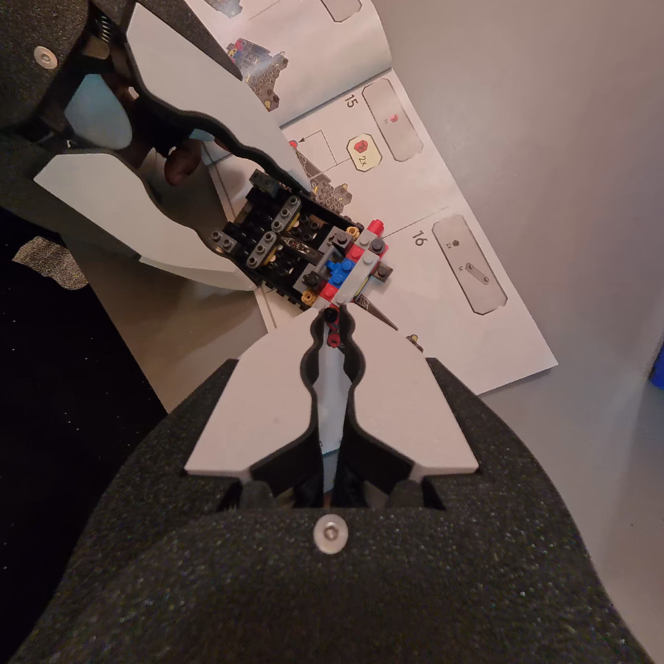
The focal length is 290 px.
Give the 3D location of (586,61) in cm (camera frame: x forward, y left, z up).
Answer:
(15.3, -13.5, 14.3)

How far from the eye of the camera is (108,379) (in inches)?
7.71

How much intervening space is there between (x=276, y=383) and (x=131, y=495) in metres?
0.040

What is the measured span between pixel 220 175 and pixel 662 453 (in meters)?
0.270

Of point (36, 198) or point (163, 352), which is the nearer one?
point (36, 198)

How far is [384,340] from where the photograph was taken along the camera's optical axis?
0.102 metres

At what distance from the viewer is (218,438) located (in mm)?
71

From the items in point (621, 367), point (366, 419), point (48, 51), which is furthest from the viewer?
point (621, 367)

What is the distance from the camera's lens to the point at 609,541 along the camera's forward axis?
0.413ft

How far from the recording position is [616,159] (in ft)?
0.473

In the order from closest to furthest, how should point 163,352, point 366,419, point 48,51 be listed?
1. point 366,419
2. point 48,51
3. point 163,352

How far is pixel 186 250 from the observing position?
0.452ft

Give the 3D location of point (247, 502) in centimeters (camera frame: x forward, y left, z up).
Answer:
(5.7, 1.6, -3.3)

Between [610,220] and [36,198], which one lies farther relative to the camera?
[610,220]

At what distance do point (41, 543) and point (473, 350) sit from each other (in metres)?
0.245

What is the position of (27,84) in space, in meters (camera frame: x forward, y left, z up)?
(0.100, 0.102, 0.083)

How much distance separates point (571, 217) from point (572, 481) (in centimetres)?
12.7

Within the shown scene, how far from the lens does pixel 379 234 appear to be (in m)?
0.155

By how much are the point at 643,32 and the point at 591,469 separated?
22.3 cm

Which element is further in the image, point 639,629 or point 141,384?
point 141,384

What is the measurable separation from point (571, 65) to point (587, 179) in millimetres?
66

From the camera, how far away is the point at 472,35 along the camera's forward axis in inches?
6.58

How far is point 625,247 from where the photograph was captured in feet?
0.455
